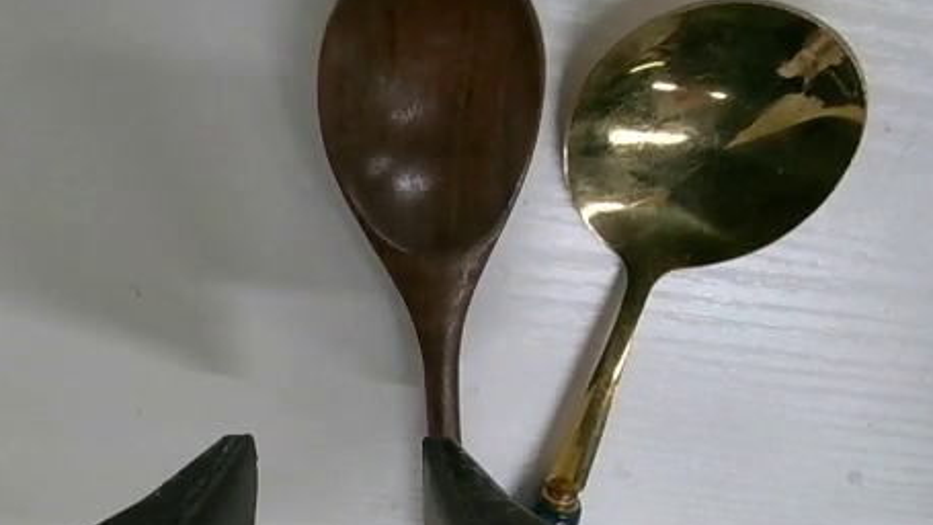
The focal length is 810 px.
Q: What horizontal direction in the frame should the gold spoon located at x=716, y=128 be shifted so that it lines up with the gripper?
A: Left.
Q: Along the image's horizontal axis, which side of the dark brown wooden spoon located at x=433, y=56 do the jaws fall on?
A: Left.
